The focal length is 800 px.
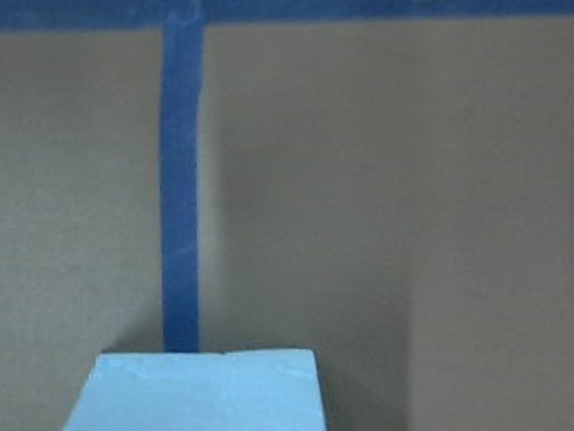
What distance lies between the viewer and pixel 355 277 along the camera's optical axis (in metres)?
0.22

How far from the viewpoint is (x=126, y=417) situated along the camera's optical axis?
18.6cm

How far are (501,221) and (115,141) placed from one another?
10.2 cm

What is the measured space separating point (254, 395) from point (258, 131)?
0.07 meters

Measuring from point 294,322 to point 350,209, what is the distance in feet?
0.11

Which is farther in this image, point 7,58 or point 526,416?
point 526,416

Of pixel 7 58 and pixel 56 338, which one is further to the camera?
pixel 56 338

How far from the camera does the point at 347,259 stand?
0.706 feet

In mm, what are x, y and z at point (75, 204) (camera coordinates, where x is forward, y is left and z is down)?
(211, 56, -3)

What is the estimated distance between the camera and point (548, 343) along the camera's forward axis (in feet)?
0.73

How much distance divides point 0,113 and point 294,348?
10.1cm

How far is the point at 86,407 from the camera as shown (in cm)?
19.1

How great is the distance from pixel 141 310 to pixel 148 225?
2.4cm

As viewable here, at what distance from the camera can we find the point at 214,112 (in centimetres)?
20.5

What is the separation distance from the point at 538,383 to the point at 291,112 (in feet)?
0.32

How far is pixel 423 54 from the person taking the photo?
20.2cm

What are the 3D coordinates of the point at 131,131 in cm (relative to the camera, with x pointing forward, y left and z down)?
(20.6, 4.0, -2.2)

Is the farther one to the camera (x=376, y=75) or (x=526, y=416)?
(x=526, y=416)

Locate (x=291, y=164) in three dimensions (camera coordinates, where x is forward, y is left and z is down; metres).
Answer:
(0.208, -0.001, -0.013)

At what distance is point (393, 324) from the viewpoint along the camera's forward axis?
220 mm

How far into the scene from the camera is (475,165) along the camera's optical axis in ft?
0.69
